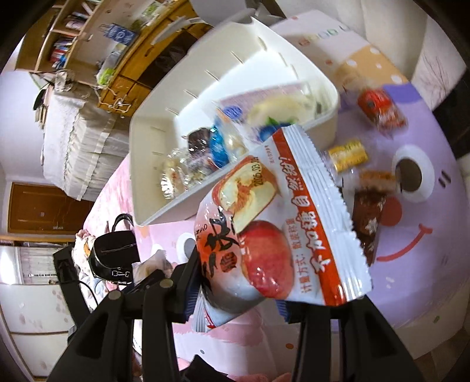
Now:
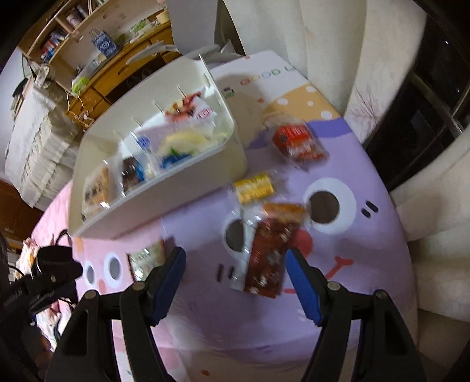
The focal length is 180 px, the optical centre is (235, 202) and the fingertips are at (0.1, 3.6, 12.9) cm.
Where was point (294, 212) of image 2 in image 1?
[388, 180]
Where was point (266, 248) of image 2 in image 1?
[368, 217]
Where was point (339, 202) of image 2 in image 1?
[421, 170]
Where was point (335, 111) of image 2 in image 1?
[402, 75]
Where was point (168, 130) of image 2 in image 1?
[254, 98]
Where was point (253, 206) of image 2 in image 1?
[349, 174]
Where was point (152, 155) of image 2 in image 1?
[247, 126]
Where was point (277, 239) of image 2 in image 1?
[375, 208]
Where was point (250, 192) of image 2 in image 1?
[346, 160]
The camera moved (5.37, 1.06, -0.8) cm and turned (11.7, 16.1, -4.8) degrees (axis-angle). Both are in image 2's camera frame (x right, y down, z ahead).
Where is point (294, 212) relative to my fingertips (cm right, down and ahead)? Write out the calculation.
Same point in image 1: (388, 180)
Lens distortion: too large to triangulate
Depth: about 18.3 cm
Right of the camera: about 6.2 cm
Down from the camera: about 1.0 cm
Offset = (right, down, depth) - fingertips = (6.2, 1.0, 18.3) - (0.1, 3.6, 12.9) = (6.1, -2.6, 5.4) cm
Between the fingers? no
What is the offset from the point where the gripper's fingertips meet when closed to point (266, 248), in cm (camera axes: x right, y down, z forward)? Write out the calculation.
Same point in image 1: (368, 217)
Lens distortion: too large to triangulate
Depth: about 18.2 cm
Right of the camera: about 3.2 cm
Down from the camera: about 4.8 cm
Offset = (right, down, depth) - fingertips = (3.2, 4.8, 18.2) - (0.1, 3.6, 12.9) = (3.1, 1.2, 5.3) cm
Between the fingers? no
